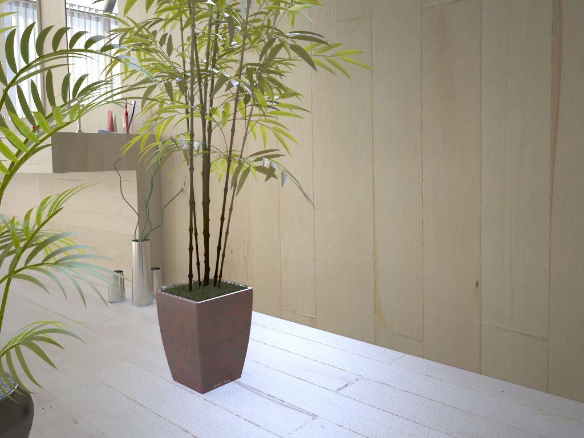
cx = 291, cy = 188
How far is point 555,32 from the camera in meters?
1.29

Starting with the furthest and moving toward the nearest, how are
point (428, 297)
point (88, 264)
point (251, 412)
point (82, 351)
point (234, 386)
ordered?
point (82, 351), point (428, 297), point (234, 386), point (251, 412), point (88, 264)

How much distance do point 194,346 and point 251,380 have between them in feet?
0.73

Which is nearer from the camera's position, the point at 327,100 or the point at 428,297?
the point at 428,297

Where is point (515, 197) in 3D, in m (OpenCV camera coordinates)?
(0.61, 0.02, 1.38)

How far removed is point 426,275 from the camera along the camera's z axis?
158cm

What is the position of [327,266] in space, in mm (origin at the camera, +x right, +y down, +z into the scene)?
(131, 284, 1851)

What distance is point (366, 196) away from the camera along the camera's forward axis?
1716 millimetres

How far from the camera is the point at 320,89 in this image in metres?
1.83

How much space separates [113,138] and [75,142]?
18 cm

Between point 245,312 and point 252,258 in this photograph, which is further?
point 252,258

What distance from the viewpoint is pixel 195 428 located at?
121cm

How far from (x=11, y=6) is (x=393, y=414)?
3903 mm

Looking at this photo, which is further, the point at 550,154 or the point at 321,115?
the point at 321,115

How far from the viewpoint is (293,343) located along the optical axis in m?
1.75

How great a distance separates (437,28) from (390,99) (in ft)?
0.83

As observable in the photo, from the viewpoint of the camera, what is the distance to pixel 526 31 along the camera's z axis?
1341 mm

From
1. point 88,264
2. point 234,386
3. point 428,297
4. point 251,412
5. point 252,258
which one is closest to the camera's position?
point 88,264

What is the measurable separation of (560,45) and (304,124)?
88cm

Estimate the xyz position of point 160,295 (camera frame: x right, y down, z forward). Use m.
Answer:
(-0.38, 0.31, 1.44)

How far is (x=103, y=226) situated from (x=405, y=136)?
181cm

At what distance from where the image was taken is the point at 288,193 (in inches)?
77.3

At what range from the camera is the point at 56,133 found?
218cm
